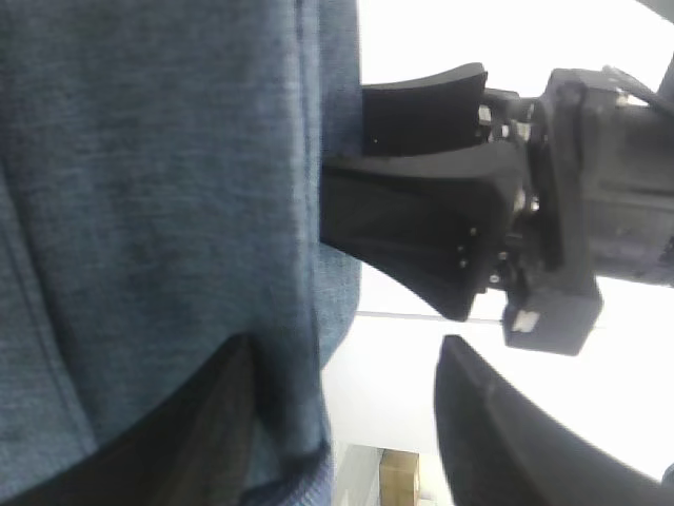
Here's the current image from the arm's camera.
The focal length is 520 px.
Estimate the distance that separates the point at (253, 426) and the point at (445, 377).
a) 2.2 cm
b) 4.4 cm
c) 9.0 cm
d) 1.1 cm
b

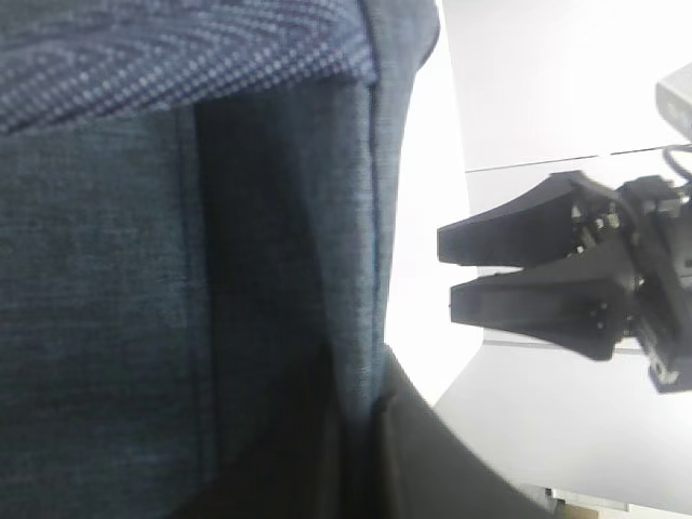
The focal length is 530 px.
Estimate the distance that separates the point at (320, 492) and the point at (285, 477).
0.6 cm.

